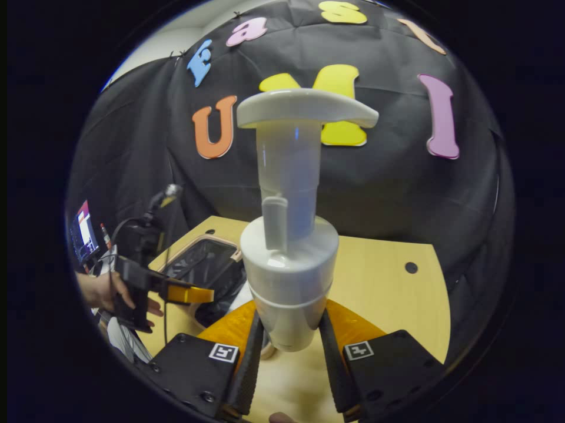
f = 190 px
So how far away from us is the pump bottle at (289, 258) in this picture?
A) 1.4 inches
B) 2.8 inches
B) 2.8 inches

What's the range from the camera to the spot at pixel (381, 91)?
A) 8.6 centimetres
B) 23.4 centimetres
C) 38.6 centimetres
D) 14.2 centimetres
C) 38.6 centimetres

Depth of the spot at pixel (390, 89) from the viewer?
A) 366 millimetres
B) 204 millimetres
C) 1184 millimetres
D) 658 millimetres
A) 366 millimetres

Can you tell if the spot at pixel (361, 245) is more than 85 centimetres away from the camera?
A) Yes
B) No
B) No

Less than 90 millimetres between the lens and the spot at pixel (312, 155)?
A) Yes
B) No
A) Yes

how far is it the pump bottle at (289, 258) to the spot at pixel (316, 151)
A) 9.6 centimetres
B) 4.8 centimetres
B) 4.8 centimetres

